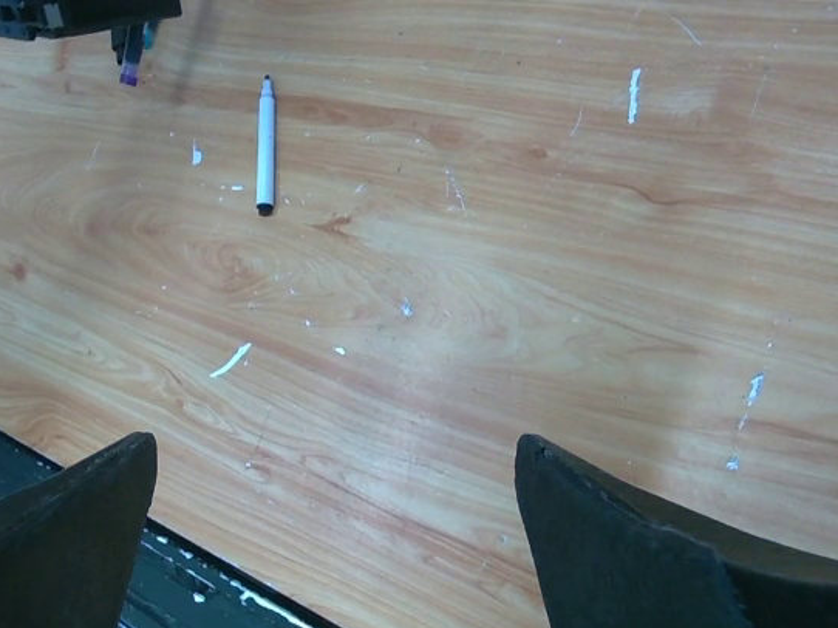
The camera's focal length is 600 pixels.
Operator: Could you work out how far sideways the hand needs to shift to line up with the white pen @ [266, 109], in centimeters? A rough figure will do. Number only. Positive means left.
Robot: 4
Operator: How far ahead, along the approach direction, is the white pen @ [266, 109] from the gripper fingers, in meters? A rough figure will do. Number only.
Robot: 0.27
